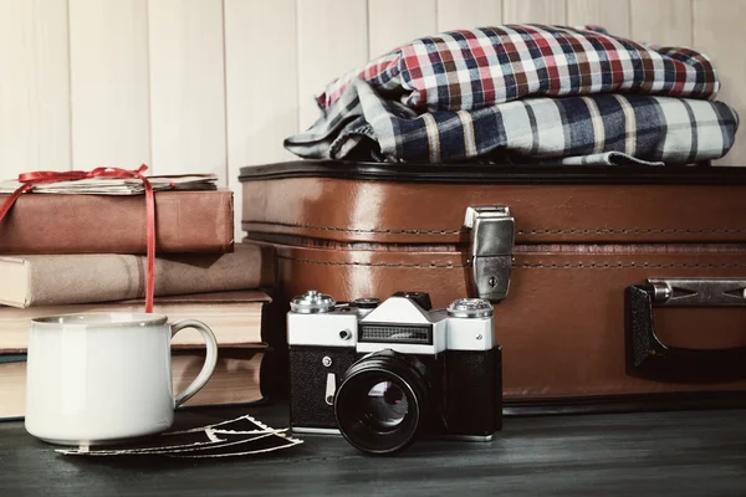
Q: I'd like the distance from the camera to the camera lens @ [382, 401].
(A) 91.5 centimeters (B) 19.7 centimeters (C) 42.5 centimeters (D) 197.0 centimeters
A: A
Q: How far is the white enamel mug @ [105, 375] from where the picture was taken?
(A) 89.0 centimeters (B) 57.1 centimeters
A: A
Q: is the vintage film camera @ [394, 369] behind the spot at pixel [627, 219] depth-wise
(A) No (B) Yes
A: A
